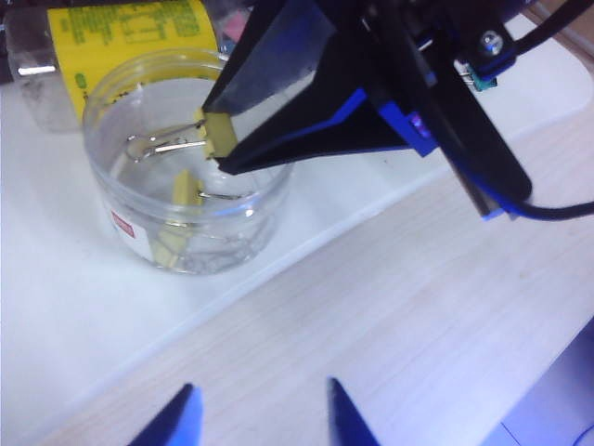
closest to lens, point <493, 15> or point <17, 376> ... Point <493, 15>
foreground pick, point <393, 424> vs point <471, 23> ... Point <471, 23>
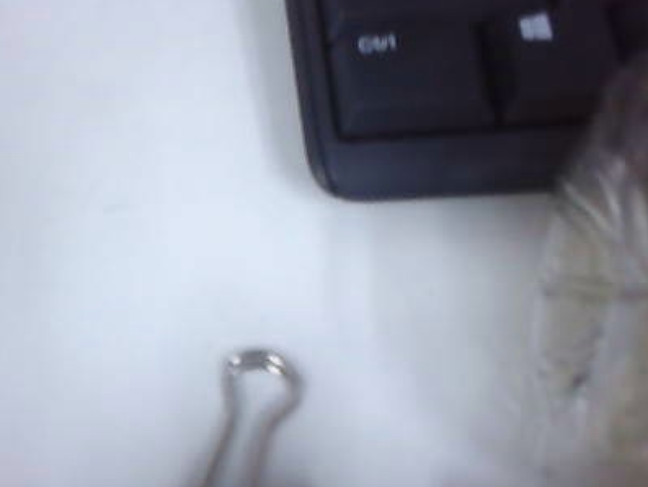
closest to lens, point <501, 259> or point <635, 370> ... Point <635, 370>
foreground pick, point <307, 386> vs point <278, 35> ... Point <307, 386>
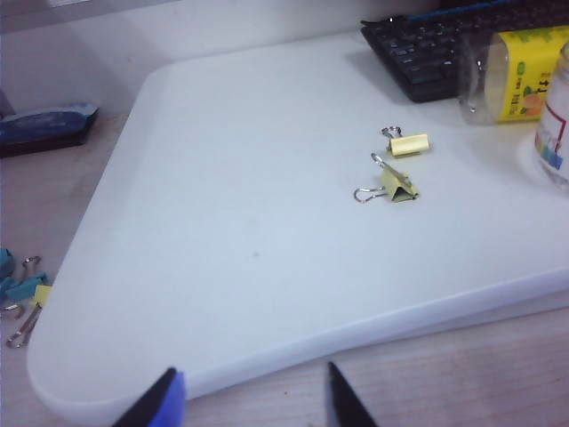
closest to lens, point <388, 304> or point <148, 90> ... Point <388, 304>
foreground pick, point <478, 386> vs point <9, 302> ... Point <478, 386>
